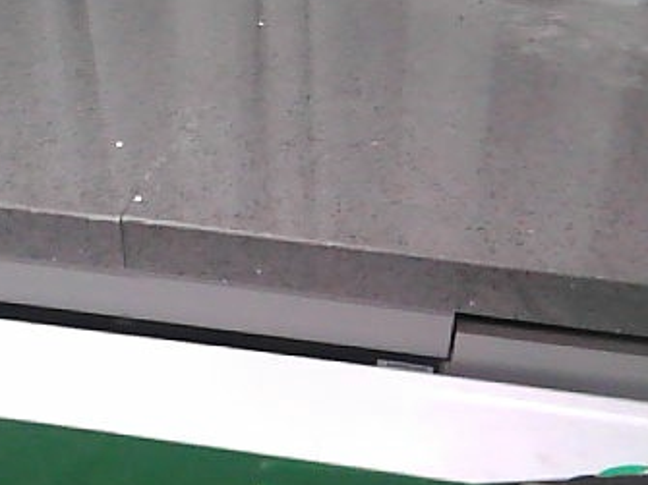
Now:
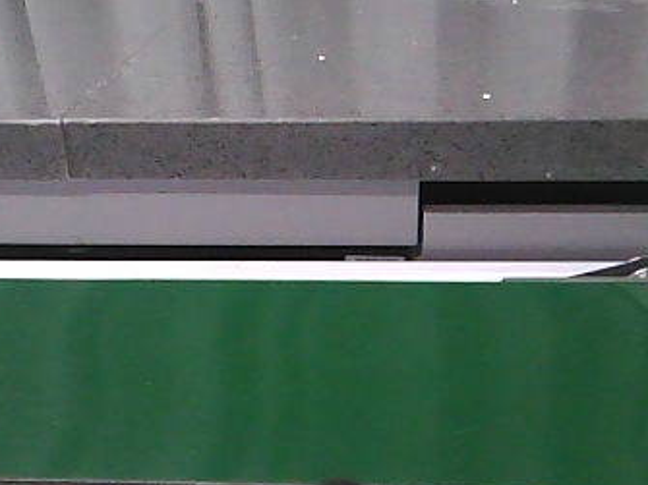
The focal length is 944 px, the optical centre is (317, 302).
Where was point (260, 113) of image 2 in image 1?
[310, 230]
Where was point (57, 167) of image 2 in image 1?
[112, 258]
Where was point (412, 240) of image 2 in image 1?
[443, 353]
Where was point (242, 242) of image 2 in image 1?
[281, 337]
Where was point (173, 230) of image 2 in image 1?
[216, 319]
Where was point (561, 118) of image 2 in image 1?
[600, 277]
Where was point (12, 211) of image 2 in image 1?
[65, 284]
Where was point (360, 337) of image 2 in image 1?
out of view
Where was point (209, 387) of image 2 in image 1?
out of view
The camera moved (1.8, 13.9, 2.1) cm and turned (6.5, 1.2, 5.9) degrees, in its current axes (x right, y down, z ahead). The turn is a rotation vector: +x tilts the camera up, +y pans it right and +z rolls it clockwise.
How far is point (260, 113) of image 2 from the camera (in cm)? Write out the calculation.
In image 1: (310, 230)
Lens distortion: small
With the camera's turn undone = (310, 230) rotated by (-6.5, -1.2, -5.9) degrees = (288, 339)
Parallax in y = 339 - 113 = 226 px
Pixels from centre = 339 - 302 = 37 px
Depth = (focal length · move down - pixels from centre · move ahead) / parallax = (944 · 13.9 - 37 · 2.1) / 226 = (13121.6 - 77.7) / 226 = 13043.9 / 226 = 57.7 cm
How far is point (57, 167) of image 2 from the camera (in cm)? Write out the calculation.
In image 1: (112, 258)
Lens distortion: small
With the camera's turn undone = (112, 258) rotated by (-6.5, -1.2, -5.9) degrees = (93, 388)
Parallax in y = 388 - 167 = 221 px
Pixels from centre = 388 - 302 = 86 px
Depth = (focal length · move down - pixels from centre · move ahead) / parallax = (944 · 13.9 - 86 · 2.1) / 221 = (13121.6 - 180.6) / 221 = 12941 / 221 = 58.6 cm
